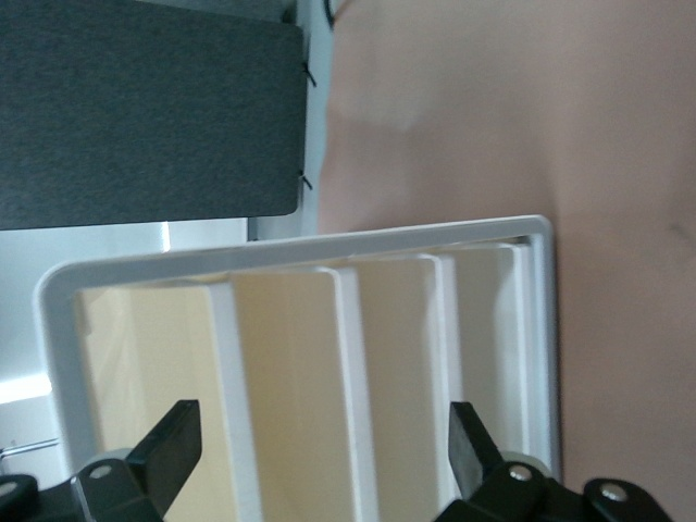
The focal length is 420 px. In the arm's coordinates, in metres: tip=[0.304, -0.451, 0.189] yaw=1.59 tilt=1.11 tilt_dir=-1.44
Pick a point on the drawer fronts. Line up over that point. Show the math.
Drawer fronts: at (323, 439)
Going straight down, the gripper lands at: (629, 336)
Offset right in the picture ≈ -0.059 m
Offset up in the picture ≈ -0.048 m
Picture right, in the arm's axes = (cos(yaw), sin(yaw)) = (cos(1.59), sin(1.59)) = (-0.019, 1.000)
Picture up, in the arm's axes = (-sin(yaw), cos(yaw)) = (-1.000, -0.019)
Move = offset right · picture right + offset up · picture up = -0.059 · (-0.019, 1.000) + (-0.048) · (-1.000, -0.019) = (0.049, -0.058) m
Target = tip + move = (0.304, -0.451) + (0.049, -0.058) = (0.353, -0.509) m
Length of the move = √(0.049² + (-0.058)²) = 0.076 m
Lined up before the move (within 0.02 m)? 0.076 ≥ 0.02, so no
